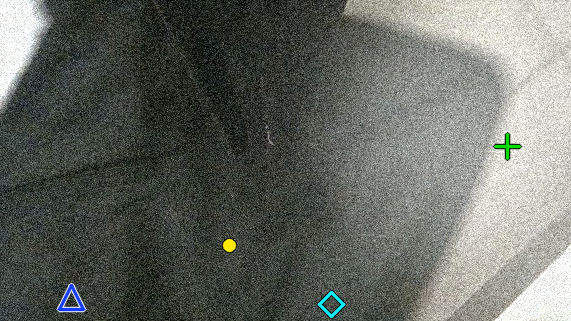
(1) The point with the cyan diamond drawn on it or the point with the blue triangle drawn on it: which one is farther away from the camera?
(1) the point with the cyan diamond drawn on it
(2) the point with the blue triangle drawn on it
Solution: 1
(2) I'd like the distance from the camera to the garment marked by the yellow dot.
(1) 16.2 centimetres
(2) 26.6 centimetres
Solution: 2
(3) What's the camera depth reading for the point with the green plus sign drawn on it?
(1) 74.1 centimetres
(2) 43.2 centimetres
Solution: 1
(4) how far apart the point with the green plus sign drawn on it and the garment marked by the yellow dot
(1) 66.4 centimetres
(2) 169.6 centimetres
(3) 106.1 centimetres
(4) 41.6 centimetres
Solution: 1
